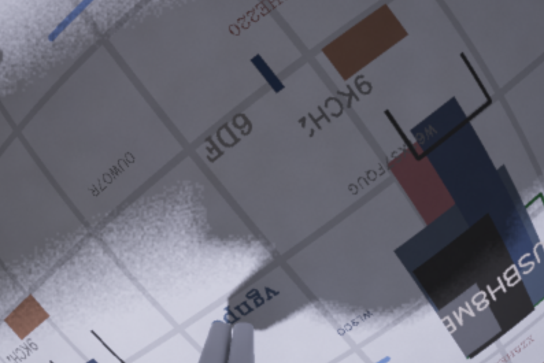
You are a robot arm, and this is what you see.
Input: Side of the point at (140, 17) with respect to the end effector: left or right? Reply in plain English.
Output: Left, no doubt.
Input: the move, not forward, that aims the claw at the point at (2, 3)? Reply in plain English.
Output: Jog 8.7 cm to the left and 12.1 cm up.
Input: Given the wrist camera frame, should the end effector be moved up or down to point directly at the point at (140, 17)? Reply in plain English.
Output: Should be up.
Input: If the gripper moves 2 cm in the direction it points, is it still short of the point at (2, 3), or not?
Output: no
